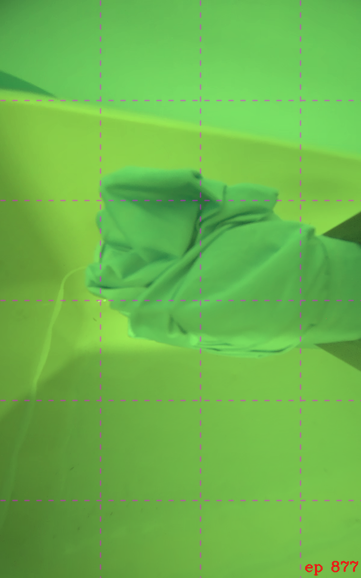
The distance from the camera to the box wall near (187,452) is 13.7 centimetres.
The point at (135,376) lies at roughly 15.4 centimetres from the camera.
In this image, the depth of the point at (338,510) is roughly 13.5 centimetres.
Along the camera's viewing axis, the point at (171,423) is 14.5 centimetres out.
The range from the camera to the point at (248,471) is 13.8 centimetres.
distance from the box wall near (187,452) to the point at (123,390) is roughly 5.8 centimetres
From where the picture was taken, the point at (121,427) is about 13.8 centimetres away.
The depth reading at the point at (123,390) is 14.8 centimetres.
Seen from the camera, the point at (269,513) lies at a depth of 12.8 centimetres.
